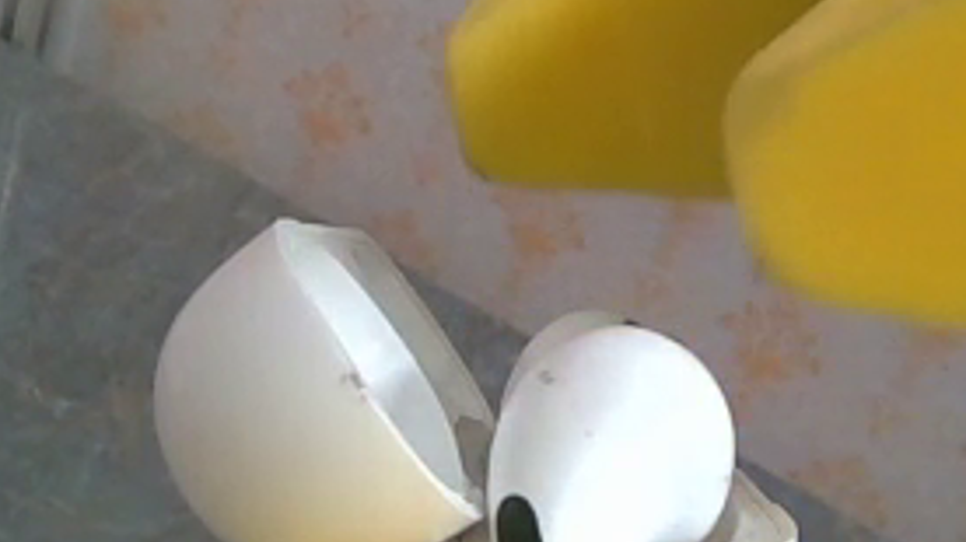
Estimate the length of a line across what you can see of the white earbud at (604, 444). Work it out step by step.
Physical span ≈ 1.4 cm
Edge pixels: (493, 436), (734, 454)
Apparent span = √((734 − 493)² + (454 − 436)²) = 242 px
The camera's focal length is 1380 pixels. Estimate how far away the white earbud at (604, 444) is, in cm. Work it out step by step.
Depth = focal length × physical span ÷ apparent span = 1380 × 1.4 ÷ 242 = 8.0 cm
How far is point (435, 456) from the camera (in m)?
0.076
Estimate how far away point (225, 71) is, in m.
0.802
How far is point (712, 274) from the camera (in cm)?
73.1
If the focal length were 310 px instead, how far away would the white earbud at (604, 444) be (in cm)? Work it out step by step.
Depth = focal length × physical span ÷ apparent span = 310 × 1.4 ÷ 242 = 1.8 cm
